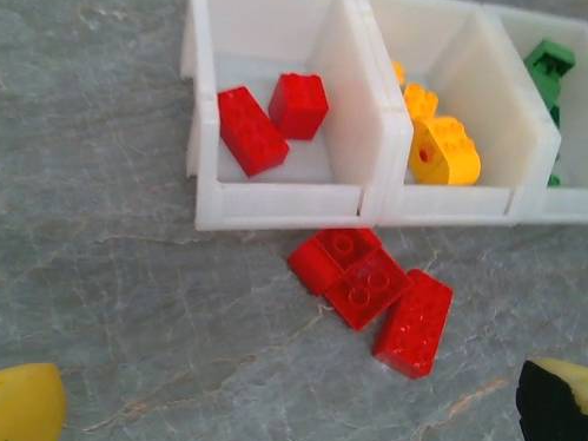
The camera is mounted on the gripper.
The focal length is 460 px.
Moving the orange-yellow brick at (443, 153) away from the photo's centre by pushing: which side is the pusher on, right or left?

Left

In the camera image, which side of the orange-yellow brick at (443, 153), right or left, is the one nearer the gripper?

Left

